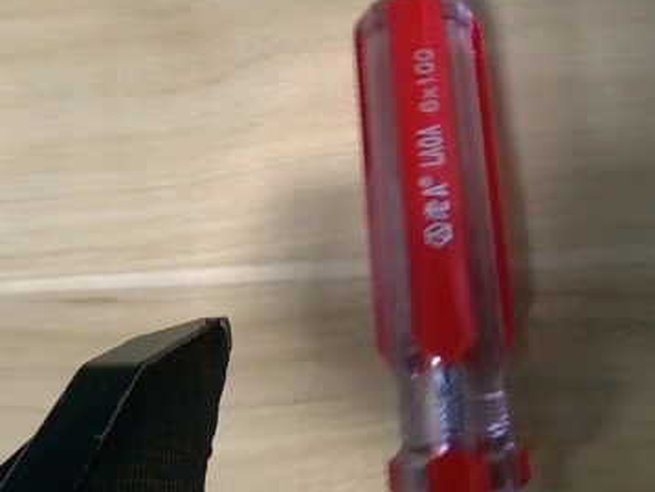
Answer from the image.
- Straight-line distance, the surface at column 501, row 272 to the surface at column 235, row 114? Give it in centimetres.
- 6.4 centimetres
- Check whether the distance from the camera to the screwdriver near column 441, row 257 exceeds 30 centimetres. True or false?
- false
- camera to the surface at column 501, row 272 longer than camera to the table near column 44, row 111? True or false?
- false
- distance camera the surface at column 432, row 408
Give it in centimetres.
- 11.0 centimetres
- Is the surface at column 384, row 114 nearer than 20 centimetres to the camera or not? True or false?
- true
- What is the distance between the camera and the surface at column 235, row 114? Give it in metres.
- 0.150 metres
